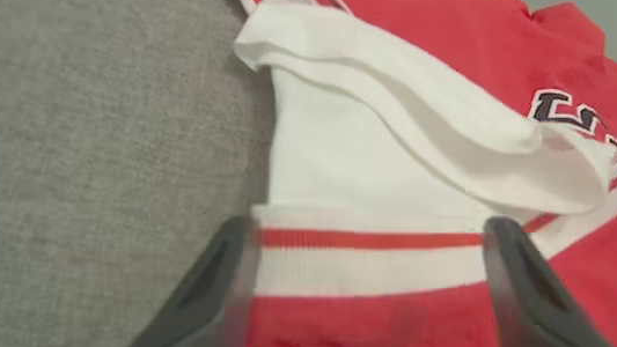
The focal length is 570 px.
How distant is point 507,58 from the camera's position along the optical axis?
0.850 feet

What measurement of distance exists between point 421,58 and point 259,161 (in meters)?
0.061

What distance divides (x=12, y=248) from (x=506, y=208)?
0.133 metres

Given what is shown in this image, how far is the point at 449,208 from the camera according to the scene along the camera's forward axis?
0.525 ft

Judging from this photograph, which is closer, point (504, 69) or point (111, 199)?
point (111, 199)

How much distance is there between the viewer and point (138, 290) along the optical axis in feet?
0.408

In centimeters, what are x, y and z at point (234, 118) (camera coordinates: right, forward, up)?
(-2.1, 16.6, 1.6)

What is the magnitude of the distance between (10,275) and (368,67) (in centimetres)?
10.7

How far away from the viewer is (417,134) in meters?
0.167

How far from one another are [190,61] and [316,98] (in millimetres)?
40

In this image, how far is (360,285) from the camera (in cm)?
12.9

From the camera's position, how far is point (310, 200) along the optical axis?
139 millimetres

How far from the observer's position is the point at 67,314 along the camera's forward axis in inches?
4.54

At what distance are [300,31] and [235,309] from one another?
10.6 cm

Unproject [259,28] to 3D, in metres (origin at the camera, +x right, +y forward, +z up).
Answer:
(-0.014, 0.171, 0.043)

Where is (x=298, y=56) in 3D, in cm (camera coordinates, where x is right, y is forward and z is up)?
(-0.2, 17.0, 3.5)

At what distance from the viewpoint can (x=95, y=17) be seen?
16.6 cm

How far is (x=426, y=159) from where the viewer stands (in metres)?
0.164

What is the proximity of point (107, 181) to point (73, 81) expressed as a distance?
3.1 centimetres
